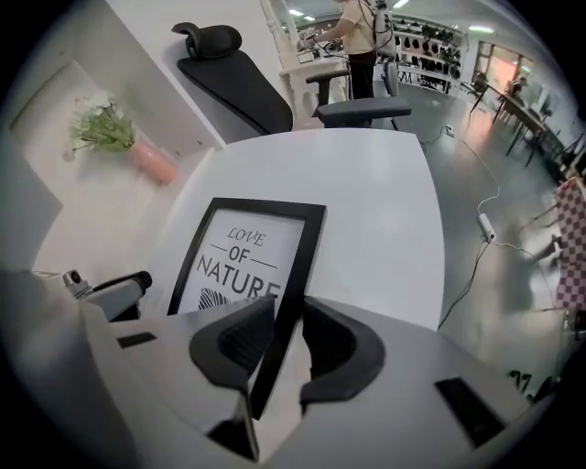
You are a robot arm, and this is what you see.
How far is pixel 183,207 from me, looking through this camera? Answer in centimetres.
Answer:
21.2 centimetres
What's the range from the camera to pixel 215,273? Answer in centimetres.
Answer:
13.0 centimetres
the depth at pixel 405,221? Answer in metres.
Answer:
0.101 metres
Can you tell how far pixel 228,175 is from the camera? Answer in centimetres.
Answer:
20.1 centimetres
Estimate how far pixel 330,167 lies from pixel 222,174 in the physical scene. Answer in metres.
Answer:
0.173 metres
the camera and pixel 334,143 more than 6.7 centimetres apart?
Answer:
yes
